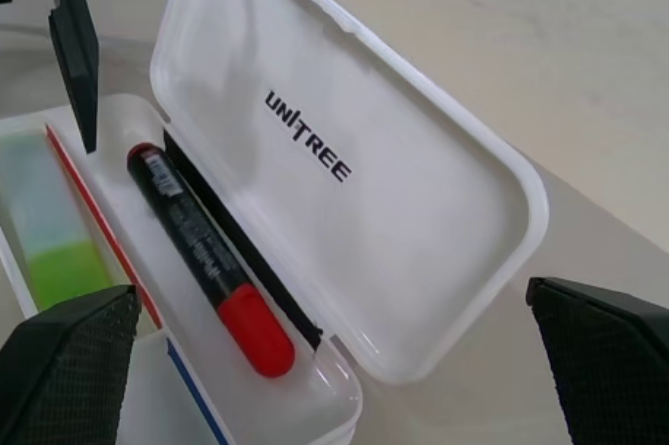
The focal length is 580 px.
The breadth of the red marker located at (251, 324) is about 1.7 cm.
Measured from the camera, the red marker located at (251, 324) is 20.3 cm away.
